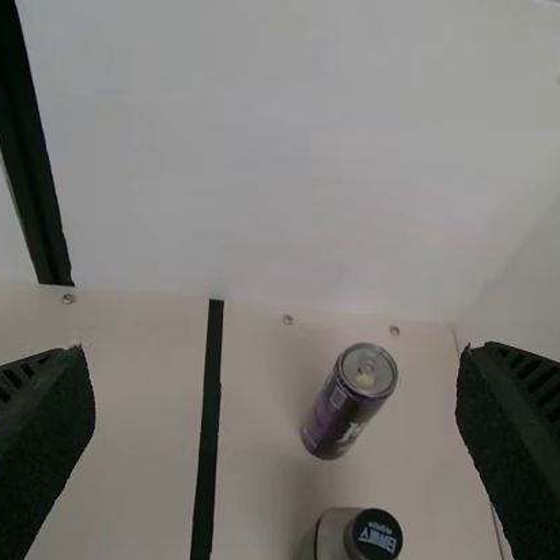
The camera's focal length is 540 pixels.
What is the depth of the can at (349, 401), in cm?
48.3
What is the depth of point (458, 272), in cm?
63.9
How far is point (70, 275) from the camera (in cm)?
60.3
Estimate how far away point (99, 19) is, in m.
0.378
